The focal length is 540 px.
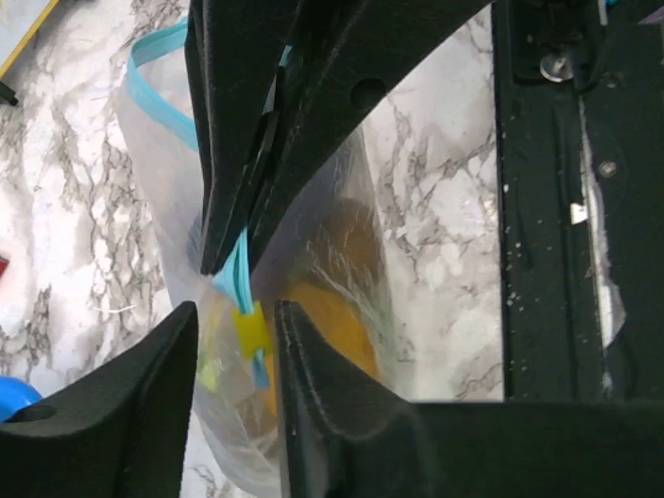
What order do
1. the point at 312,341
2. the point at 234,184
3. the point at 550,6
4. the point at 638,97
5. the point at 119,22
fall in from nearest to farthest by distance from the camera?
the point at 312,341, the point at 234,184, the point at 638,97, the point at 550,6, the point at 119,22

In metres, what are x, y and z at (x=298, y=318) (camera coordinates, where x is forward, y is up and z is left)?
(0.127, -0.016, 0.008)

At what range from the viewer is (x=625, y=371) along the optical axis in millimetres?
388

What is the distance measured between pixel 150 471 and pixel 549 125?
450mm

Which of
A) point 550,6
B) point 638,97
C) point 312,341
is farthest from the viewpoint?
point 550,6

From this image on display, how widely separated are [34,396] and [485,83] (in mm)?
422

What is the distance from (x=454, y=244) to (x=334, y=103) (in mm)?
325

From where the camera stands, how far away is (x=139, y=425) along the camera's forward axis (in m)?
0.074

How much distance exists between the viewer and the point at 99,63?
528 millimetres

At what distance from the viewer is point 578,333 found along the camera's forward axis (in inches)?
15.83

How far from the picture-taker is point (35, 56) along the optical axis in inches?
21.26

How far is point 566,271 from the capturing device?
0.417m

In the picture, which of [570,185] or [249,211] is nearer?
[249,211]

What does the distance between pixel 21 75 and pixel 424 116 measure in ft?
1.378

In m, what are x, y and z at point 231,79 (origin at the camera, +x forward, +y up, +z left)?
(0.116, 0.037, 0.022)

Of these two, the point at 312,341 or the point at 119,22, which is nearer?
the point at 312,341

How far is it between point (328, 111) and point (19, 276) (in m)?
0.438

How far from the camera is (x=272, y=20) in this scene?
103 millimetres

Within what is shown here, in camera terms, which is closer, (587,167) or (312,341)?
(312,341)

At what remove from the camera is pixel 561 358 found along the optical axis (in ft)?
1.302

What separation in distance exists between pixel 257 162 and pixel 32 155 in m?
0.462

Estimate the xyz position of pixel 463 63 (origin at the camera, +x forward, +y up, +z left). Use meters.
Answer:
(0.486, 0.163, -0.113)

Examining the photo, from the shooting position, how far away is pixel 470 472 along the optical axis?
1.29 inches
